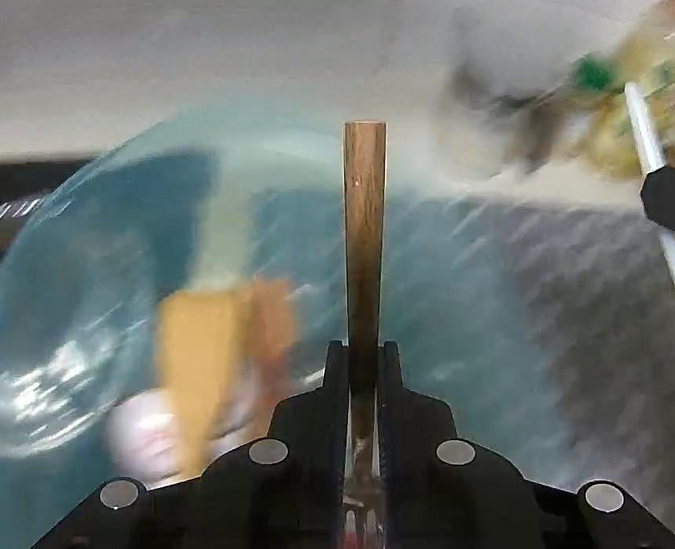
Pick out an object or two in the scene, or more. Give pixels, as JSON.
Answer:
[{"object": "wooden-handled fork", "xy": [364, 221]}]

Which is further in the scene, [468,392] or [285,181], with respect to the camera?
[285,181]

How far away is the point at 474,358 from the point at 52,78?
48.3 cm

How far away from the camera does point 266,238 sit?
0.363m

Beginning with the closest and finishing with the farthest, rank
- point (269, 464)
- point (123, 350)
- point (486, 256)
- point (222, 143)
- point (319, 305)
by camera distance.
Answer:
point (269, 464), point (123, 350), point (319, 305), point (486, 256), point (222, 143)

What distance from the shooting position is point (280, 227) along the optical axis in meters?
0.369

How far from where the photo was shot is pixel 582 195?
436 mm

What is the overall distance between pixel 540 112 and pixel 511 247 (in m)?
0.122

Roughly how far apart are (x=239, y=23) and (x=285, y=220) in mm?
193

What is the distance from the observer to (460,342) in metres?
0.337

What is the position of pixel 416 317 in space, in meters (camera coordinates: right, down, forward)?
(0.057, 0.031, 0.346)

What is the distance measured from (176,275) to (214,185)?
0.094m

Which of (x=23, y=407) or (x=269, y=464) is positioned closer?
(x=269, y=464)

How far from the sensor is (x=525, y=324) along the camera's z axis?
0.348 m

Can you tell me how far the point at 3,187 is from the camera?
377 millimetres

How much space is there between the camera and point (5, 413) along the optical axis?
0.877ft

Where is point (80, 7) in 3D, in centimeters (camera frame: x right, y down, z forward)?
(-24.5, -24.2, 35.3)

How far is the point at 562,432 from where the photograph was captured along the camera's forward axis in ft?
0.993
